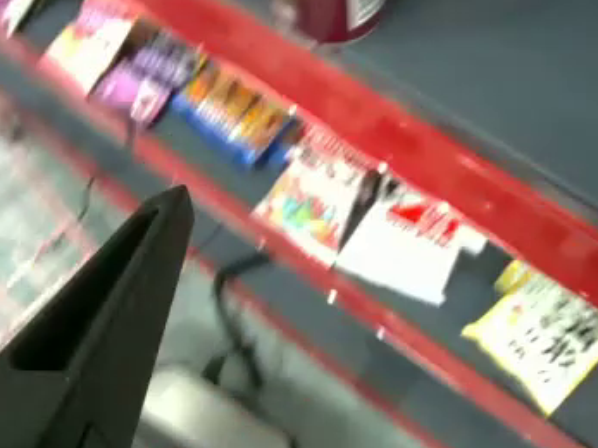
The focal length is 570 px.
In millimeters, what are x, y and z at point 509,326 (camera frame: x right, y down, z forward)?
(240, 117, 624)

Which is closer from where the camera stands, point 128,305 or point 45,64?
point 128,305

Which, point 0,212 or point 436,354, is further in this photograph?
point 0,212

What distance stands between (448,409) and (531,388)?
0.424 meters

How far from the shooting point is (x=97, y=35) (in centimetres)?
88.4

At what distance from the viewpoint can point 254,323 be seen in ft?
3.722

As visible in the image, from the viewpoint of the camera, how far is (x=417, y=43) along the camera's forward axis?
1.014 feet

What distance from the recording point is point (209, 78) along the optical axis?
0.810m

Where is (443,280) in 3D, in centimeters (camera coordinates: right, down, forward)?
(17.4, 6.7, 66.2)

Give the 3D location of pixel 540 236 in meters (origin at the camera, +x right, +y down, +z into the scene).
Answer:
(0.118, 0.006, 0.265)

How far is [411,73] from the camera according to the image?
30.0 cm

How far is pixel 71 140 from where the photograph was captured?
4.446 feet

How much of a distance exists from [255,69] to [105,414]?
0.280m

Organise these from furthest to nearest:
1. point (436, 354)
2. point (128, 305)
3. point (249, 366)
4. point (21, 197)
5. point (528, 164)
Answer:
1. point (21, 197)
2. point (249, 366)
3. point (436, 354)
4. point (528, 164)
5. point (128, 305)

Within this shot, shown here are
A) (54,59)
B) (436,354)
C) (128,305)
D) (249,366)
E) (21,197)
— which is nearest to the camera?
(128,305)

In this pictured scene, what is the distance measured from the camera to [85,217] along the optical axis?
136.2cm

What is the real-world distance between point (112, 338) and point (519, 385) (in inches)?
24.33

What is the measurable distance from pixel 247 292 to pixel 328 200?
1.541ft

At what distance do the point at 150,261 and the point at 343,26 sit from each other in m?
0.232

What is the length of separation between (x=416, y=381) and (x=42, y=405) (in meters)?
1.014

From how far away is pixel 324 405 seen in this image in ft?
3.520

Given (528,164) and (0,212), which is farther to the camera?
(0,212)

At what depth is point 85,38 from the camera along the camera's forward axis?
2.921ft
